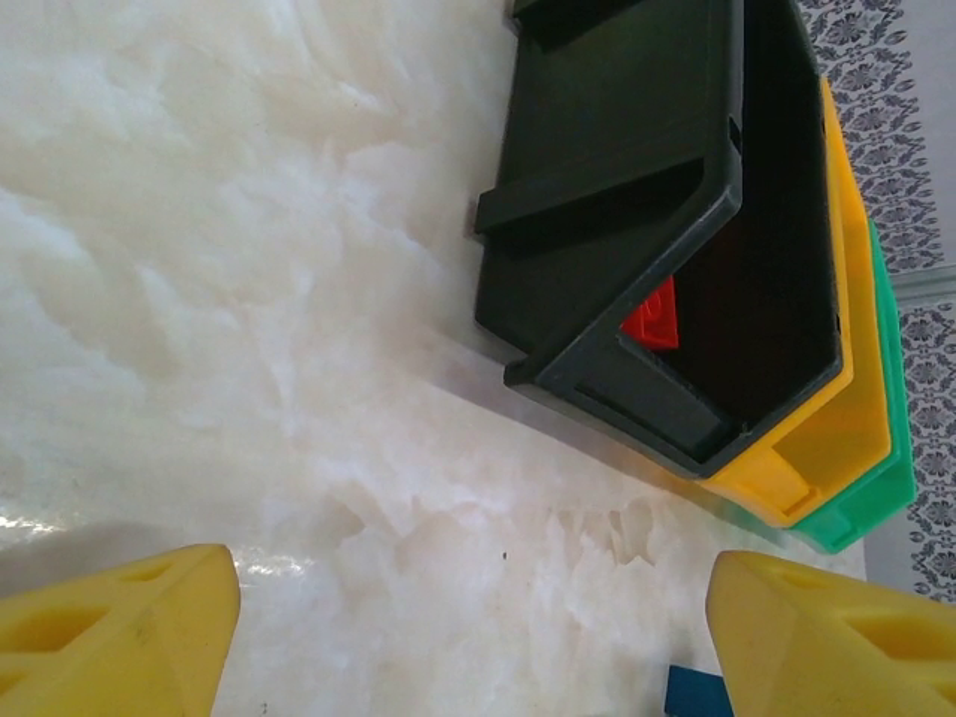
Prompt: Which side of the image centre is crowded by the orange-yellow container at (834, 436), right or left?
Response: right

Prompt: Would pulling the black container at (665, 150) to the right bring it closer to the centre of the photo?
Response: no

